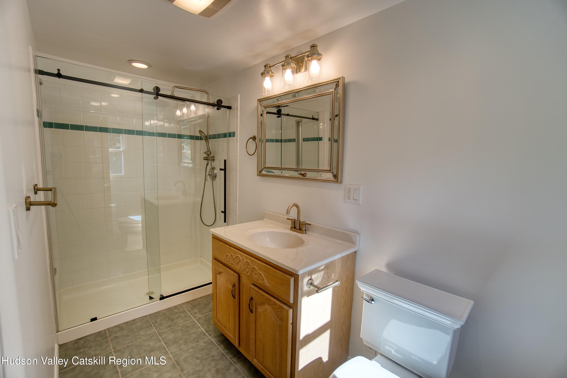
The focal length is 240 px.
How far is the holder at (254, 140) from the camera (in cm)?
225.3
